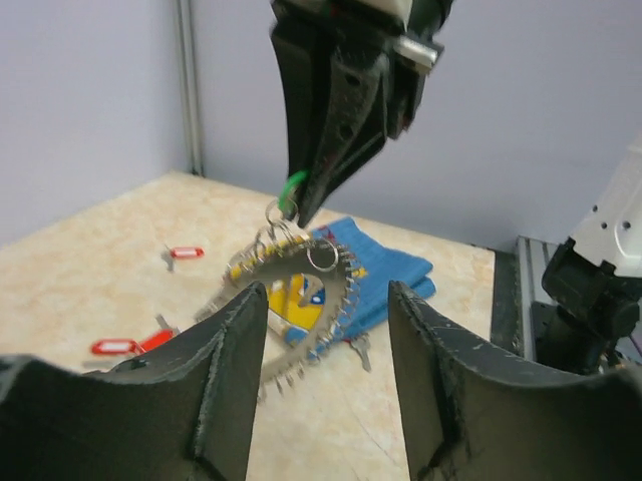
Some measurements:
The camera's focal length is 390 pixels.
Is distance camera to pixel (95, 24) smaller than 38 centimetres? no
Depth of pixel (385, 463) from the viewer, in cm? 35 centimetres from the camera.
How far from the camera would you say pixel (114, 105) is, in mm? The camera is 709 millimetres from pixel (114, 105).
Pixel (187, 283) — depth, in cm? 55 centimetres or so.
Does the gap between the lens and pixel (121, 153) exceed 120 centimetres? no
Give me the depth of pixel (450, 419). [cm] About 7 centimetres.
